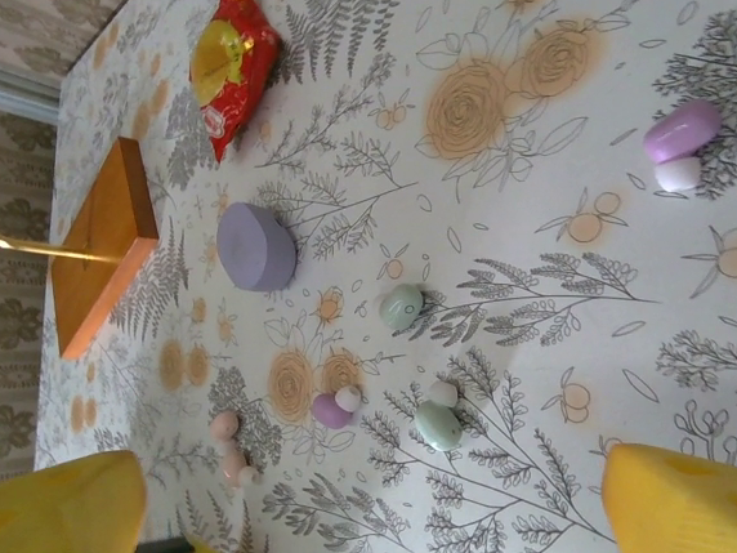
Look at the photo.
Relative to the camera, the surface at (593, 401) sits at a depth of seven inches.
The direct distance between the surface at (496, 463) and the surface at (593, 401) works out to two inches.
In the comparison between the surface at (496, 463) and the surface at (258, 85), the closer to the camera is the surface at (496, 463).
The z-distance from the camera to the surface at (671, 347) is six inches.
